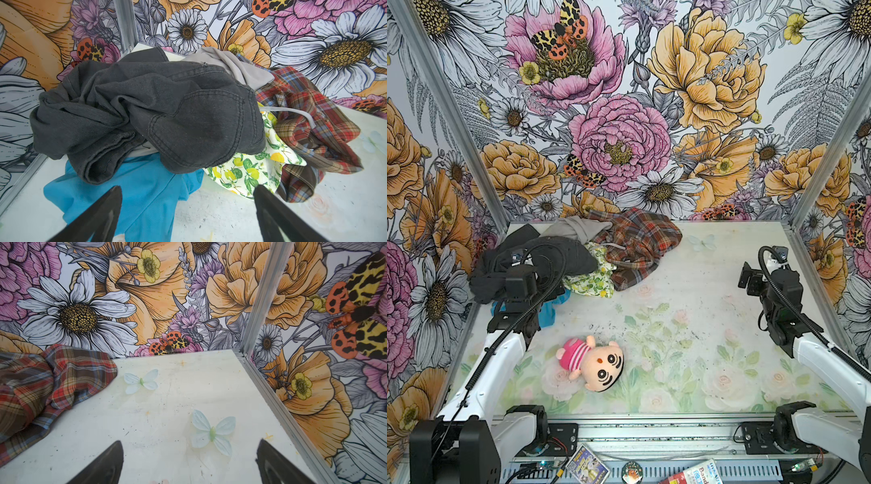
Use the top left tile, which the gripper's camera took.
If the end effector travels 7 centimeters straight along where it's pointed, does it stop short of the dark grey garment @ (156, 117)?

Yes.

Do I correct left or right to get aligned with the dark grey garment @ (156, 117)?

Left.

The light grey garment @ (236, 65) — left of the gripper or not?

No.

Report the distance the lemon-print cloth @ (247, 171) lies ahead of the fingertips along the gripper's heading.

13.8 centimeters.

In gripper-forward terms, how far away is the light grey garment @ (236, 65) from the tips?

27.9 centimeters.

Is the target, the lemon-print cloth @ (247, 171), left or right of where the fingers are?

Right.

